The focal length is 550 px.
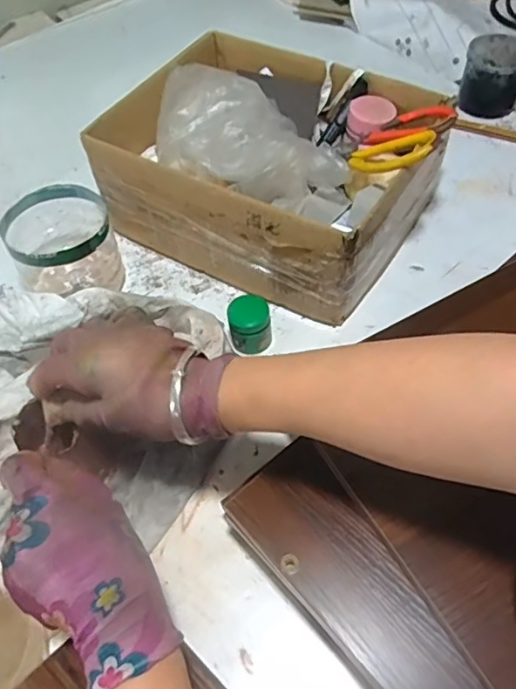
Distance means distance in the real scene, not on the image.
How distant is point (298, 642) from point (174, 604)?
9.6 cm

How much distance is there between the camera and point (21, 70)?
92.8cm

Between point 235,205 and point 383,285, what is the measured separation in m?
0.188

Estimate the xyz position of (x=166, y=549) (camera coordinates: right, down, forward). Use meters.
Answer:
(-0.073, 0.163, 0.439)

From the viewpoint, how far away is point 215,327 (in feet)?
1.721

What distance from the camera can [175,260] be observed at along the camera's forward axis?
0.628 m

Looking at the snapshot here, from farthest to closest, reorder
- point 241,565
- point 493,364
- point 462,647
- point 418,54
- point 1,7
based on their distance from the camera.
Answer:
point 1,7, point 418,54, point 241,565, point 462,647, point 493,364

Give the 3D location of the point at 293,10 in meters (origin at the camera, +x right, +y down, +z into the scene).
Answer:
(0.063, -0.597, 0.989)

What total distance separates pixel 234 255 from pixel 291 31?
2.179 ft

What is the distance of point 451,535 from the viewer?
0.359 meters

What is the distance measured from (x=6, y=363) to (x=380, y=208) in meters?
0.379

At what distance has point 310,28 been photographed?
98.6 centimetres

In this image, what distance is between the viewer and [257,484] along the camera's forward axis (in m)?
0.394

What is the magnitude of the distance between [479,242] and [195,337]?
0.344m

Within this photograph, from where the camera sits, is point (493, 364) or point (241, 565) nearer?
point (493, 364)

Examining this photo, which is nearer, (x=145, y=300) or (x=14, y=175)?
(x=145, y=300)

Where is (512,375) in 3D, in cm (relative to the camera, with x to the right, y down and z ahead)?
(11.1, 1.3, 24.1)

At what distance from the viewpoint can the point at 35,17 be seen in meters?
1.038

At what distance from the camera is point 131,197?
59.4 centimetres

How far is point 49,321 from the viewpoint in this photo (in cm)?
54.0

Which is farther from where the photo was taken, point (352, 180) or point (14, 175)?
point (14, 175)

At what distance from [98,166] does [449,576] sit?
20.00 inches

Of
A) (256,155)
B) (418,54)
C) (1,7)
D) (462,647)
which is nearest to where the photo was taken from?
(462,647)
